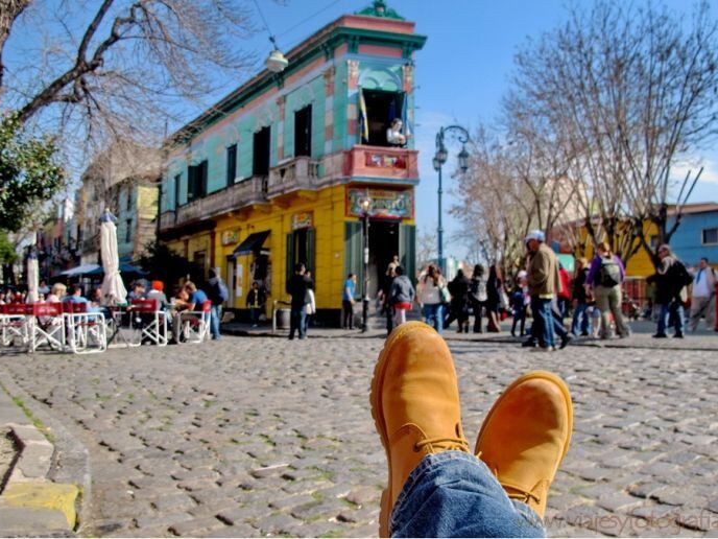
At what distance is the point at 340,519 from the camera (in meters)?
2.75

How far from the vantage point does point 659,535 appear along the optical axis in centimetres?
252

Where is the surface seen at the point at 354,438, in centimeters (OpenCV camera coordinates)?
(-3, 116, 416)

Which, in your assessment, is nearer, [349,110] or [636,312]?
[349,110]

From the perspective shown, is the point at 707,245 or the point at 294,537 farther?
the point at 707,245

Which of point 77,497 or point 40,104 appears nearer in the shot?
point 77,497

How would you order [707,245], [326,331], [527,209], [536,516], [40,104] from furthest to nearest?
[707,245]
[527,209]
[326,331]
[40,104]
[536,516]

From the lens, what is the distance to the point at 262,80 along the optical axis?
23608mm

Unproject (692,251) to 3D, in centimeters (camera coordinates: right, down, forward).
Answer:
(2053, -113, 3675)

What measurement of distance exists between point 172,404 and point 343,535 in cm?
337

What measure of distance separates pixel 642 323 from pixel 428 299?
473 inches

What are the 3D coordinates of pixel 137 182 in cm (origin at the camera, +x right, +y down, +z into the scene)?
(-699, -275, 1908)

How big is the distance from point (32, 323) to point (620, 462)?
1045cm

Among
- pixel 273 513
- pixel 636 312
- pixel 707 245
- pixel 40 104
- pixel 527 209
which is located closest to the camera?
pixel 273 513

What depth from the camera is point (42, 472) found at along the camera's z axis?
3232mm

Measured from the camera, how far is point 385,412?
2.29m

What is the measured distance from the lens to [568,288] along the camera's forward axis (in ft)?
44.6

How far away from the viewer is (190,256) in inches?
1194

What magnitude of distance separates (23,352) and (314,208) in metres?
11.2

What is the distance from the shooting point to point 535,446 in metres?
2.15

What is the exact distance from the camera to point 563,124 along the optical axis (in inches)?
777

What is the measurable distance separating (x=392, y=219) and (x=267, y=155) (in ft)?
22.5

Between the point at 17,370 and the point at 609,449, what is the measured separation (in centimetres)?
795
